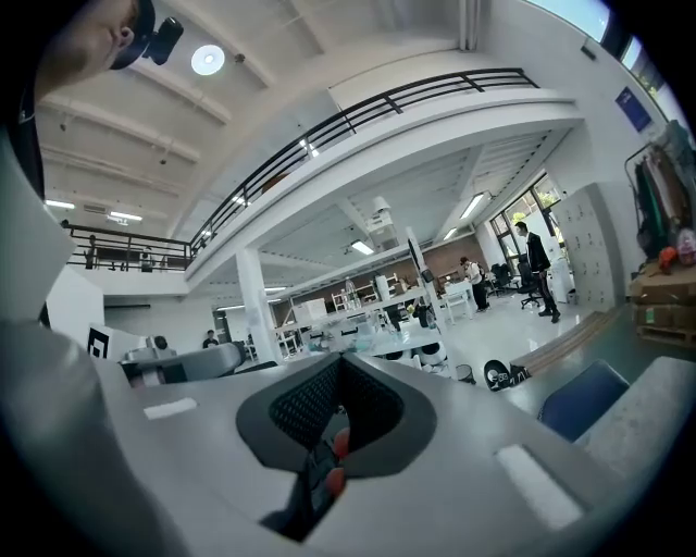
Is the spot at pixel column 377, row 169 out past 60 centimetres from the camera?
Yes
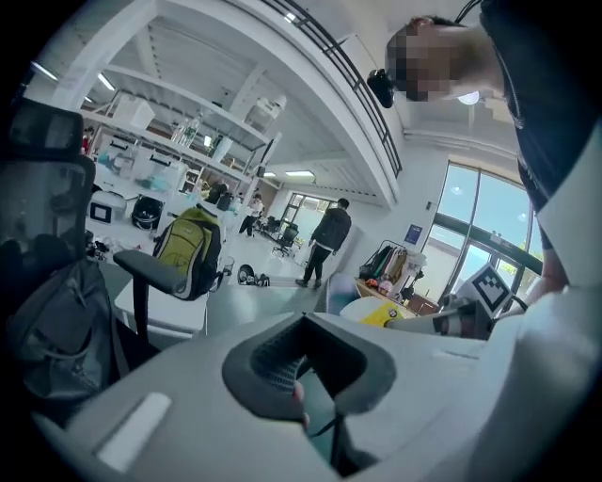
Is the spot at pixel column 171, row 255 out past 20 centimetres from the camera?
Yes
